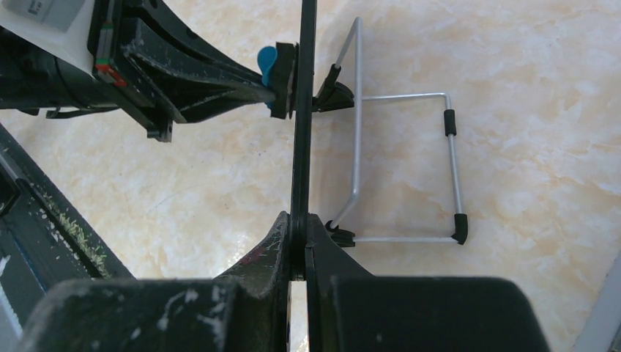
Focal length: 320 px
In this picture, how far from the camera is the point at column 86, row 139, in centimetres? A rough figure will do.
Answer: It's roughly 55 centimetres from the lens.
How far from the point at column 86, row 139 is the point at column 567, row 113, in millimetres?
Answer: Just about 676 millimetres.
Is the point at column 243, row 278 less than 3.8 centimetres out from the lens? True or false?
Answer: False
